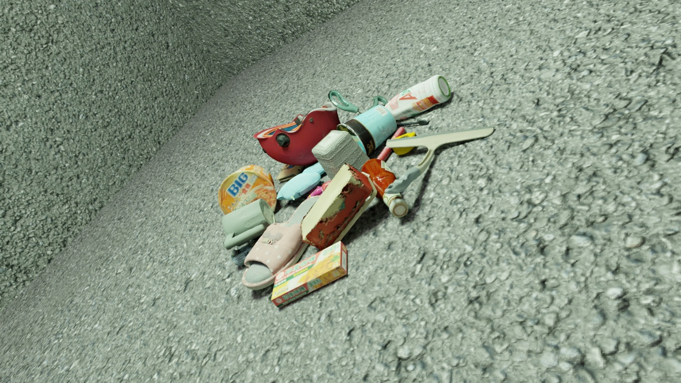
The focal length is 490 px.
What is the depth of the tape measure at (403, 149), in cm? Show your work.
Opposite edges: (392, 148), (413, 148)
True size ≈ 4.9 cm
Apparent size = 413 - 392 = 21 px
Distance from the camera = focal length · true size / apparent size = 490 · 4.9 / 21 = 114.3 cm
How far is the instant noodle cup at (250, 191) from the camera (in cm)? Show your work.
Opposite edges: (217, 192), (276, 192)
True size ≈ 15.7 cm
Apparent size = 276 - 217 = 59 px
Distance from the camera = focal length · true size / apparent size = 490 · 15.7 / 59 = 130.4 cm
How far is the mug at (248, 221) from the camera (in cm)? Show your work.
Opposite edges: (223, 242), (274, 218)
True size ≈ 13.3 cm
Apparent size = √((274 - 223)² + (242 - 218)²) = 56 px
Distance from the camera = focal length · true size / apparent size = 490 · 13.3 / 56 = 116.4 cm
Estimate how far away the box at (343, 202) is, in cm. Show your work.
Opposite edges: (365, 173), (309, 244)
True size ≈ 17.8 cm
Apparent size = √((365 - 309)² + (244 - 173)²) = 90 px
Distance from the camera = focal length · true size / apparent size = 490 · 17.8 / 90 = 96.9 cm
